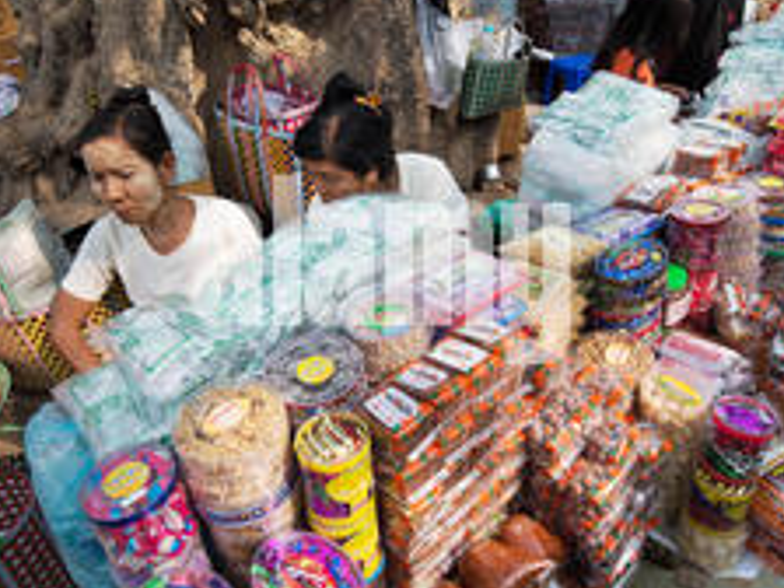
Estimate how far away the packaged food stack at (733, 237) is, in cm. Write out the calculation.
Edge pixels: (725, 183), (750, 289)
Physical span ≈ 39.9 cm
Span in the image = sqrt((750 - 725)^2 + (289 - 183)^2) = 109 px
Focal length ≈ 630 px
Distance from the camera = focal length * physical span / span in the image = 630 * 39.9 / 109 = 230.6 cm
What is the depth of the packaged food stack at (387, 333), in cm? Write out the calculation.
Edge pixels: (360, 352), (425, 314)
Physical span ≈ 19.4 cm
Span in the image = sqrt((425 - 360)^2 + (352 - 314)^2) = 75 px
Distance from the camera = focal length * physical span / span in the image = 630 * 19.4 / 75 = 163.0 cm
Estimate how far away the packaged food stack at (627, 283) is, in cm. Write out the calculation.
Edge pixels: (640, 237), (640, 338)
Physical span ≈ 32.2 cm
Span in the image = 338 - 237 = 101 px
Distance from the camera = focal length * physical span / span in the image = 630 * 32.2 / 101 = 200.9 cm
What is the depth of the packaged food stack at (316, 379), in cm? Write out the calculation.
Edge pixels: (268, 383), (359, 347)
Physical span ≈ 24.0 cm
Span in the image = sqrt((359 - 268)^2 + (383 - 347)^2) = 98 px
Distance from the camera = focal length * physical span / span in the image = 630 * 24.0 / 98 = 154.3 cm
